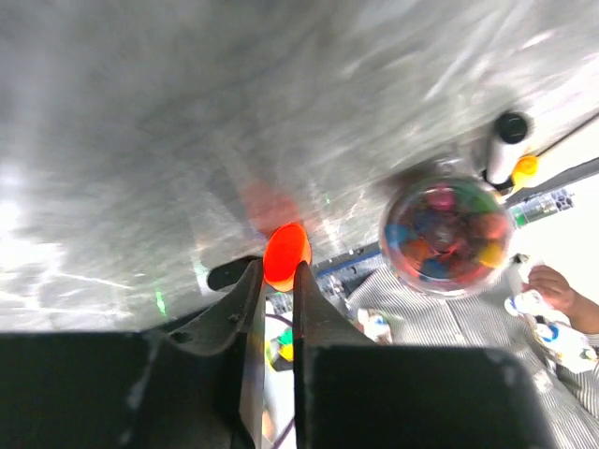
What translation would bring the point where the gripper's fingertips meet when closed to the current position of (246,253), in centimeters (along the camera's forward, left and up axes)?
(2.9, 1.9, 0.5)

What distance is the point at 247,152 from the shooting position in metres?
0.077

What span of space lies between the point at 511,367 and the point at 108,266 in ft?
0.394

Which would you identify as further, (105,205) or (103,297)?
(103,297)

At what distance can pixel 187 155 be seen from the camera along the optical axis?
0.228ft

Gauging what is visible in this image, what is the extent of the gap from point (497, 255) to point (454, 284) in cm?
1.7

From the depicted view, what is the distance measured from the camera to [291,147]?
82 mm

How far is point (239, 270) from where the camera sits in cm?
18.2

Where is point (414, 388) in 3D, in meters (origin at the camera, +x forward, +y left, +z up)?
(0.031, -0.010, -0.014)

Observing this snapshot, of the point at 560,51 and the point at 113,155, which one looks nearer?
the point at 113,155

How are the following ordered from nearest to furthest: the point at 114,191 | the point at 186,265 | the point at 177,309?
the point at 114,191 < the point at 186,265 < the point at 177,309

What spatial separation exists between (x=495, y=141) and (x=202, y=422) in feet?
0.372

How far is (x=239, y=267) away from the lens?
182 mm

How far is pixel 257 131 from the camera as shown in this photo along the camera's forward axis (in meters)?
0.070

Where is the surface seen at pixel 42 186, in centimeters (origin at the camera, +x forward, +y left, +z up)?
(6.2, 4.4, 0.7)

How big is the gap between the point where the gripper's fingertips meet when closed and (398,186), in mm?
59

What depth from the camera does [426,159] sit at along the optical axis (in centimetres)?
12.8

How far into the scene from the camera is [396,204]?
133 mm

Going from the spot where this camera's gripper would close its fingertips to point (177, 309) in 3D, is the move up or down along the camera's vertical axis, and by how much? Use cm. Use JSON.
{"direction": "down", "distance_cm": 4.9}

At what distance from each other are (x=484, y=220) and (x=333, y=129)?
2.78 inches

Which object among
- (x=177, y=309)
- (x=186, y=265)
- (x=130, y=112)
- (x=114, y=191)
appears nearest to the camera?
(x=130, y=112)

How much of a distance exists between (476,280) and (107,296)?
6.00 inches

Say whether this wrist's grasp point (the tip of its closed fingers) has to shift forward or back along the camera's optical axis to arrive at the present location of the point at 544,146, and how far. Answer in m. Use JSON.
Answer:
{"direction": "forward", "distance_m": 0.028}

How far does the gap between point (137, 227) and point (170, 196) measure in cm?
1.8

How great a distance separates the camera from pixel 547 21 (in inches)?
2.66

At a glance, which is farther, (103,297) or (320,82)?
(103,297)

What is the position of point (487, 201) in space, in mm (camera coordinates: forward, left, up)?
(122, -63, 8)
